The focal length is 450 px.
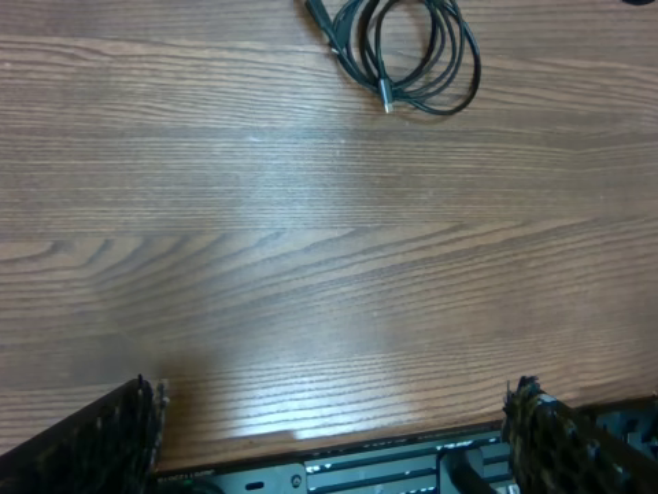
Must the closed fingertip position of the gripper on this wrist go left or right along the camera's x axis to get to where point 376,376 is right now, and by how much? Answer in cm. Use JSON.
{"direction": "right", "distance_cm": 4.4}

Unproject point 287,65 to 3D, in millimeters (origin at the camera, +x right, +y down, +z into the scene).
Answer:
(-37, -160, 392)

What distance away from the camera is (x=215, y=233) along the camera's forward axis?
15.24 inches

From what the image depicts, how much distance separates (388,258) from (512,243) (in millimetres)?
133

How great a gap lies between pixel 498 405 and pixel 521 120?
29.2 centimetres

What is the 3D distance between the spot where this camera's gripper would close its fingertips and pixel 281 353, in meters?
0.319

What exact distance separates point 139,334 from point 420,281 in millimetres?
257

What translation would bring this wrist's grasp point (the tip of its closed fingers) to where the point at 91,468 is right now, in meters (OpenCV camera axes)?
(-0.041, 0.003, -0.021)

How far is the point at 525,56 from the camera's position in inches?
17.27

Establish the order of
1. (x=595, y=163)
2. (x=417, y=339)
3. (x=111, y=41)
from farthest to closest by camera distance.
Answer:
(x=595, y=163), (x=417, y=339), (x=111, y=41)

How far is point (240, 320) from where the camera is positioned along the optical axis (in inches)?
15.58

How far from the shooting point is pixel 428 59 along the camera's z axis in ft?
1.368

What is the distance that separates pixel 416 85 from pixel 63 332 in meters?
0.375

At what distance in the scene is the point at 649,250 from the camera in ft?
1.584

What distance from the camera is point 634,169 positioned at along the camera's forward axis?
47.3cm

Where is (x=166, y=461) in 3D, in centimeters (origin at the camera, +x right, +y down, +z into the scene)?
(-14.2, 18.7, 38.9)

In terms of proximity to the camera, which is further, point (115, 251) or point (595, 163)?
point (595, 163)

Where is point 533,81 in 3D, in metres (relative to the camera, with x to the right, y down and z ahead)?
(0.207, -0.166, 0.442)

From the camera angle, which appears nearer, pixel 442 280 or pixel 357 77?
pixel 357 77

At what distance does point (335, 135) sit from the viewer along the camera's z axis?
40.4 cm

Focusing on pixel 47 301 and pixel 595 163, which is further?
pixel 595 163

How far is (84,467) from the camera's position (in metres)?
0.072

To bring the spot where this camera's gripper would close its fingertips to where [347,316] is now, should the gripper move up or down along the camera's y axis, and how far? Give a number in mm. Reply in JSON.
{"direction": "down", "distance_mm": 31}

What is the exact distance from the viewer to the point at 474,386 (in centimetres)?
44.8

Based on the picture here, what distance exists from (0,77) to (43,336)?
20.6 cm

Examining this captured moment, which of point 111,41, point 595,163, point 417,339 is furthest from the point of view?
point 595,163

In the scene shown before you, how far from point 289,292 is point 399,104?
202 millimetres
